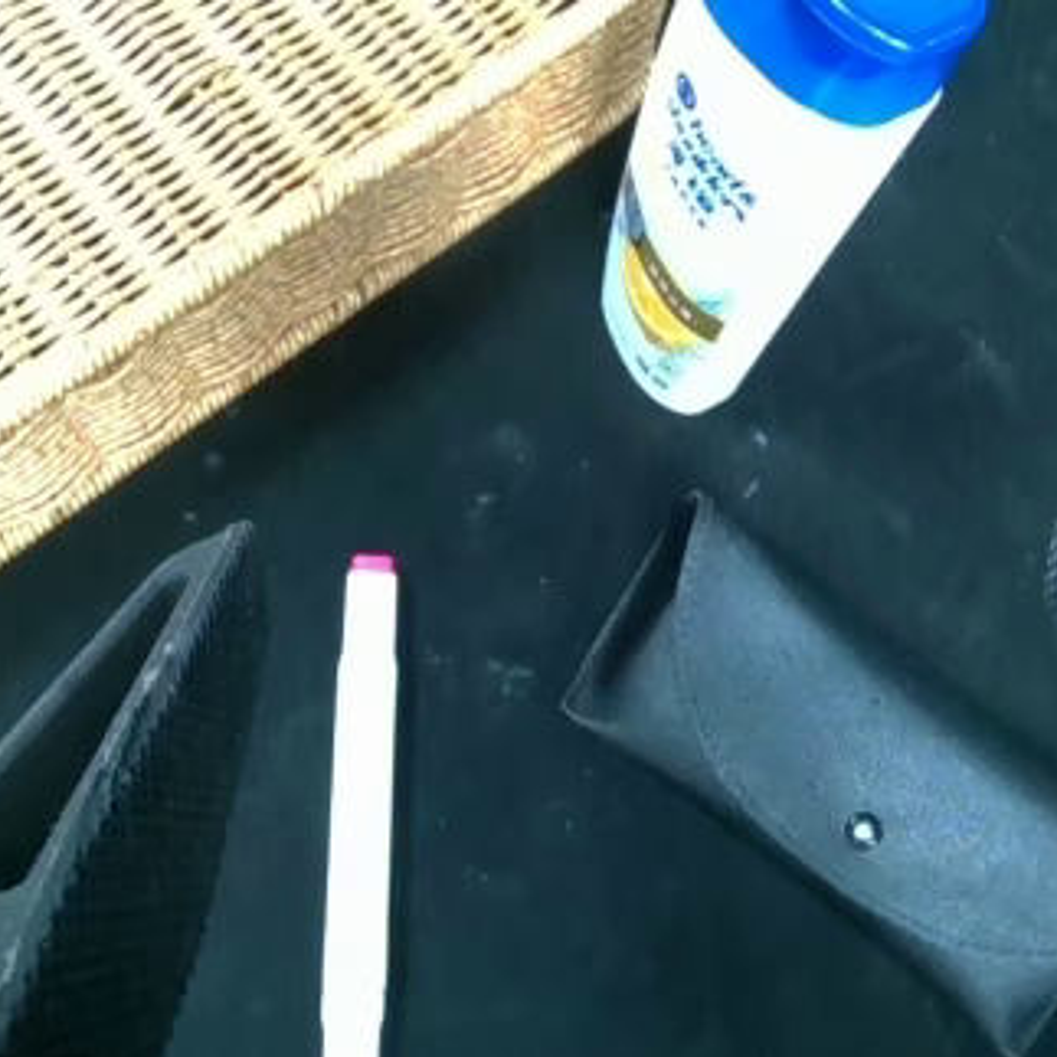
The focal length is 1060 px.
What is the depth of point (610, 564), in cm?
31.2
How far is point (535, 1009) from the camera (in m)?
0.286
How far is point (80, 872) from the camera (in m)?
0.076
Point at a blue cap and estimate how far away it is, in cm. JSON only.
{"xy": [859, 53], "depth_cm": 17.1}
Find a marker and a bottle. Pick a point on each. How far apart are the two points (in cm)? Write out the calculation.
Marker: pixel (364, 747), depth: about 28.6 cm
Bottle: pixel (793, 96), depth: about 18.3 cm
Offset across the image: about 16.0 cm
Depth offset = 28.6 - 18.3 = 10.3 cm
Total distance = sqrt(offset across the image^2 + depth offset^2) = sqrt(16.0^2 + 10.3^2) = 19.0 cm
